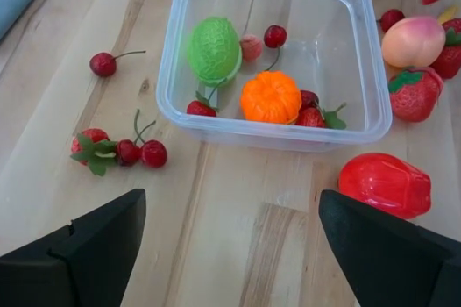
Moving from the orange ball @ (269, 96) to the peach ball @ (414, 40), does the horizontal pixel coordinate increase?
Yes.
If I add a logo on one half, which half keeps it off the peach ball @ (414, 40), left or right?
Left.
